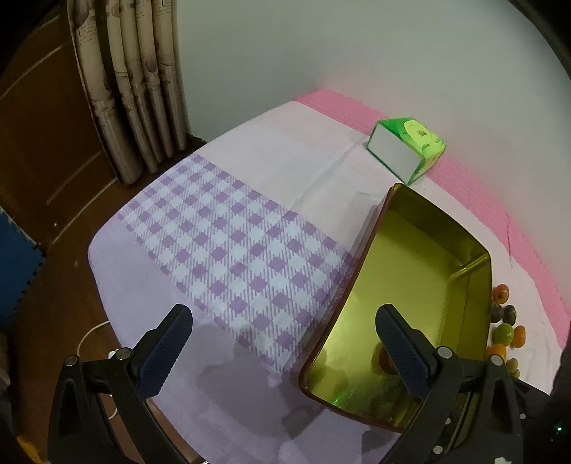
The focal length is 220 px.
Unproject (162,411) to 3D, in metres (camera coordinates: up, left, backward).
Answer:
(-0.146, 0.104, -0.124)

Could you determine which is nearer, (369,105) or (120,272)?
(120,272)

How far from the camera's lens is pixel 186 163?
0.260m

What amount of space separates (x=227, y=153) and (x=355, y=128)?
0.810 feet

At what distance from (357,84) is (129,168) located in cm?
93.4

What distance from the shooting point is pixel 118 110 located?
54.9cm

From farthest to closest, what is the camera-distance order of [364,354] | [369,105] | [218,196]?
[369,105]
[218,196]
[364,354]

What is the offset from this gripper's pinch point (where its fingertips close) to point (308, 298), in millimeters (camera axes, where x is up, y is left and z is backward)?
(-17, -23, -63)

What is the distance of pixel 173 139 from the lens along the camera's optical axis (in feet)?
2.935

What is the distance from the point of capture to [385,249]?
230mm

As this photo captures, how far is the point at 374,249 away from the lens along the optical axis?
0.748 feet

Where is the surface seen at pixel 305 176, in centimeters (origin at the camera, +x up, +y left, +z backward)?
(8.3, -2.7, -27.0)

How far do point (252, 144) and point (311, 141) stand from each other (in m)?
0.091

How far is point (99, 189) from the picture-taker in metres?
0.794

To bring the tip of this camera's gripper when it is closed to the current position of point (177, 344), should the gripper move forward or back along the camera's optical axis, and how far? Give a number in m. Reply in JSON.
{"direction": "back", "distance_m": 0.046}

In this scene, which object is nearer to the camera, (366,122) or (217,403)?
(217,403)

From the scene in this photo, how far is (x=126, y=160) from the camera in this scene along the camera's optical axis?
724mm

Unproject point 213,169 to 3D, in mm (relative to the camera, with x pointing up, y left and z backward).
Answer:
(92, 90, -259)

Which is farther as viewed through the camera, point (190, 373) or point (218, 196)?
point (218, 196)

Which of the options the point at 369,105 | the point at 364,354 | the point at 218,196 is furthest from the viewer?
the point at 369,105

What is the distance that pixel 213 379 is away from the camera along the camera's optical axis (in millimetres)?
148

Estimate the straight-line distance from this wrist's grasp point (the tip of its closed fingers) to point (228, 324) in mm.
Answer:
73

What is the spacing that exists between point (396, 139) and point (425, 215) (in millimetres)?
126

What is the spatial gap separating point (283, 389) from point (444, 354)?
136mm

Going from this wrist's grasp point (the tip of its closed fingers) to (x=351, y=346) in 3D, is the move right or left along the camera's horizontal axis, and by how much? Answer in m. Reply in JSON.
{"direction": "right", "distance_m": 0.061}

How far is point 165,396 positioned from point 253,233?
179mm

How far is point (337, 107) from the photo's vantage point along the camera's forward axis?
400 mm
